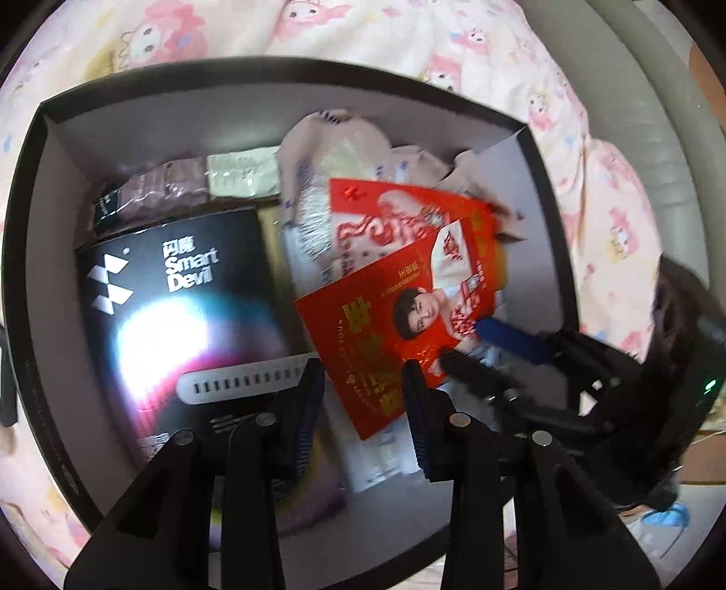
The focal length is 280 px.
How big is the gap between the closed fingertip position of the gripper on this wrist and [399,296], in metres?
0.048

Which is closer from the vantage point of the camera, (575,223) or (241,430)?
(241,430)

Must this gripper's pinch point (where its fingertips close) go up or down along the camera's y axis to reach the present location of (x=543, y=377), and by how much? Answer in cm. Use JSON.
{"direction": "down", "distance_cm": 3.0}

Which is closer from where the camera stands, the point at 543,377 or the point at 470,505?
the point at 470,505

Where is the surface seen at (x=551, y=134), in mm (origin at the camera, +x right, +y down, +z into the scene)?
(311, -266, 315)

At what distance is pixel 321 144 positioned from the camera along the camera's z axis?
14.9 cm

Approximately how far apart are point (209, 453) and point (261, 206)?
132 millimetres

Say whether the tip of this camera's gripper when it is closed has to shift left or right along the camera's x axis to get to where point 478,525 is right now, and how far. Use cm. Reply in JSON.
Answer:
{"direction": "right", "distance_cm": 2.7}

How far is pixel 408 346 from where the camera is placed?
0.154 meters

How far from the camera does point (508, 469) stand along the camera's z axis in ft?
0.213

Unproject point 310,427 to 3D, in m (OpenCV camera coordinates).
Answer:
(-0.018, 0.047, 0.093)

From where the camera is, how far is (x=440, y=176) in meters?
0.207

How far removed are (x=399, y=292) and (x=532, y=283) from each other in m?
0.120

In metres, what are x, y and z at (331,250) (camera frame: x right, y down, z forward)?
(-0.016, -0.025, 0.147)

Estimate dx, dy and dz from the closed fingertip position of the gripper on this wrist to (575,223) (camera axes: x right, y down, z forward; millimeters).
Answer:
(319, -146, 182)

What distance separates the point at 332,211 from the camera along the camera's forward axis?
0.483 ft

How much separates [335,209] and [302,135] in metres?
0.052

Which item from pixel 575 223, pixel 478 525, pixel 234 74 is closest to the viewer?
pixel 478 525

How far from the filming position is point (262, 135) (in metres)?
0.149

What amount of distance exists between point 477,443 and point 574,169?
0.473 meters

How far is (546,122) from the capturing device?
0.314 m

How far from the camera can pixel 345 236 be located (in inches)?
5.79

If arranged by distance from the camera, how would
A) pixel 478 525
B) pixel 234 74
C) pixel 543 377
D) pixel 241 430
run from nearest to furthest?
pixel 478 525 < pixel 241 430 < pixel 234 74 < pixel 543 377

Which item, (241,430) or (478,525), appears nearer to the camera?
(478,525)

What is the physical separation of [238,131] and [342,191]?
0.079 metres

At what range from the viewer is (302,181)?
0.146 metres
